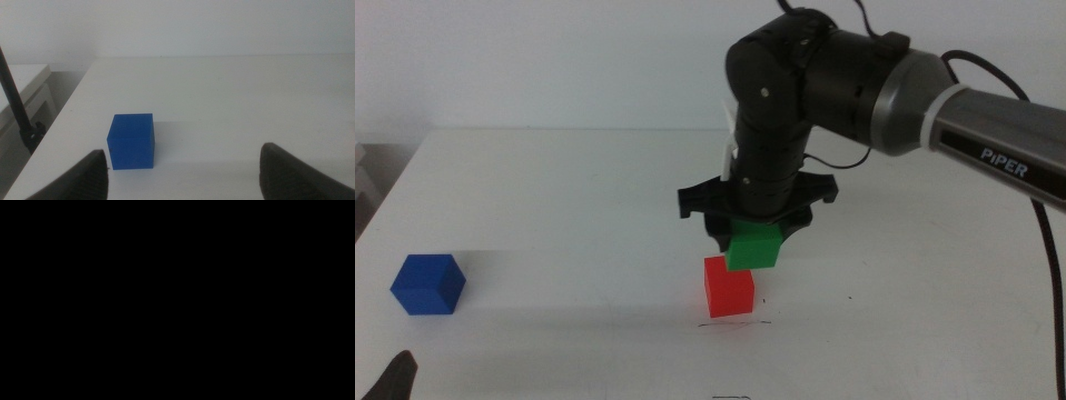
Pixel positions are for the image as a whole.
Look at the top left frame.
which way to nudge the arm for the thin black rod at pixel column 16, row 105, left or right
left

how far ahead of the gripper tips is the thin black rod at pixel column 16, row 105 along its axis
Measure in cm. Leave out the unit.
31.7

